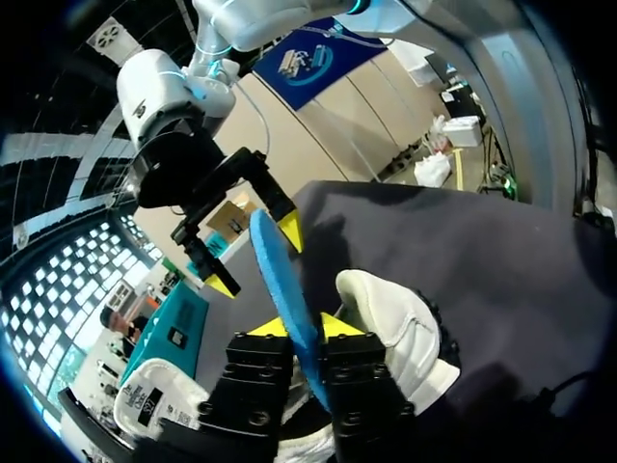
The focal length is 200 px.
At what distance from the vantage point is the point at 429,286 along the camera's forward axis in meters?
0.188

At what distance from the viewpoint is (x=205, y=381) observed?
12.29 inches

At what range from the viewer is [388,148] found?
2.158 m

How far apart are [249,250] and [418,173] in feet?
5.007

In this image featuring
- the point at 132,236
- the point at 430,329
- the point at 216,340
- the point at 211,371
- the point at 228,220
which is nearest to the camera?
the point at 430,329

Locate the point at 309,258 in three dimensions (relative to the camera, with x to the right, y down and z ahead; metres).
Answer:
(0.006, 0.045, 0.421)

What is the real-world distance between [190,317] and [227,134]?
6.018 ft

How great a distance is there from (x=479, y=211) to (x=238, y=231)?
4.960ft

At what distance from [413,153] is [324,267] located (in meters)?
2.459

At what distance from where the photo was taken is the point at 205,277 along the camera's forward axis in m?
0.195

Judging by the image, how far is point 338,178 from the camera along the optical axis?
7.057 ft

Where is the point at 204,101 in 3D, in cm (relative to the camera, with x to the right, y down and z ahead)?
(-15.5, -20.4, 23.1)

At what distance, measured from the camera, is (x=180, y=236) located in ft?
0.631

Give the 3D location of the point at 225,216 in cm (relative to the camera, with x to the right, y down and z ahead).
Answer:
(-59.7, -14.5, 140.3)

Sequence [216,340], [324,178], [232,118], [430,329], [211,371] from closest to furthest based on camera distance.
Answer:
[430,329] → [211,371] → [216,340] → [232,118] → [324,178]

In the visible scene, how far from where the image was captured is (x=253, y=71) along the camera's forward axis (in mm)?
1492

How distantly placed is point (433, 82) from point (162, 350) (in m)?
3.231

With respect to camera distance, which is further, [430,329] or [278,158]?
[278,158]

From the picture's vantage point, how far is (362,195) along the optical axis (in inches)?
18.37

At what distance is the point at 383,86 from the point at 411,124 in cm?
61.1

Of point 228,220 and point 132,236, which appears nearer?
point 228,220

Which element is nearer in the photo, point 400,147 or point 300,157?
point 300,157

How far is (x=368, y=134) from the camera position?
2.047 meters
